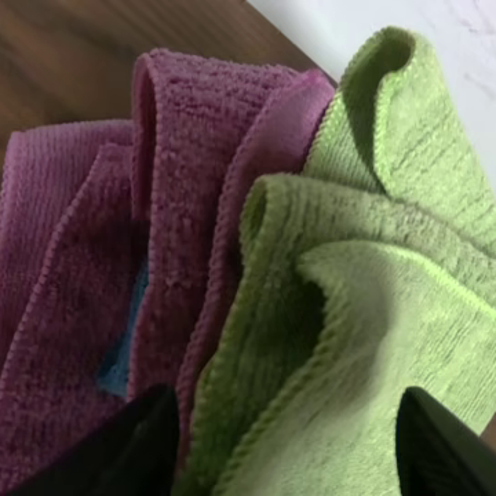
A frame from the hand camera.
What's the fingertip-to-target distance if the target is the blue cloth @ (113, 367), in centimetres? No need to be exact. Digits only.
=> 7
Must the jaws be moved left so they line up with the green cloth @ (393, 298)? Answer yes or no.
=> no
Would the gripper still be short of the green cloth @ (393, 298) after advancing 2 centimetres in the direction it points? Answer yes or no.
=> yes
